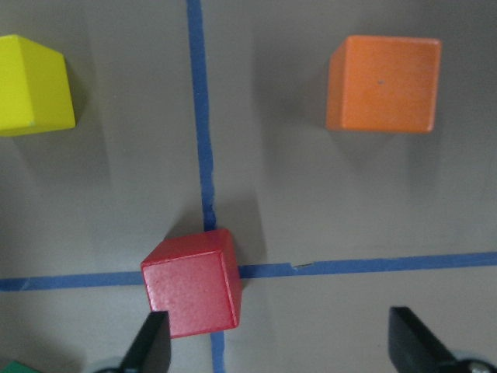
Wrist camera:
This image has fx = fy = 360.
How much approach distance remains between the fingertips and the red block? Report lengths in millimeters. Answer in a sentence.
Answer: Counting only the direction the gripper points, the red block is ahead of the jaw tips by 48 mm.
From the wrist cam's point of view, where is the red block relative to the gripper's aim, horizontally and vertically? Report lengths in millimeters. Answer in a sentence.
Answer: The alignment correction needed for the red block in the gripper's frame is 46 mm to the left and 4 mm up.
